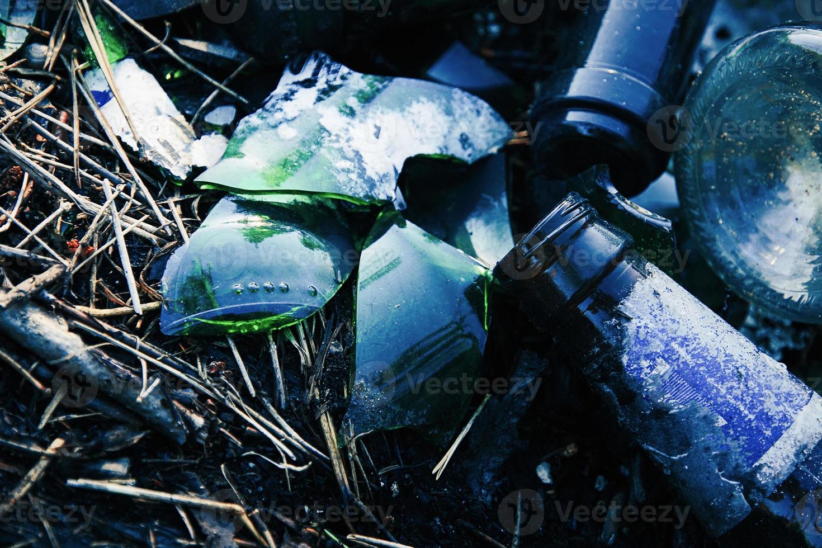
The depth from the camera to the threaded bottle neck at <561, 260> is 22.5 centimetres.
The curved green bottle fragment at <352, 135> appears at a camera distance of 25.1 centimetres.
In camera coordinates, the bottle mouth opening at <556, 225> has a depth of 22.6 centimetres.
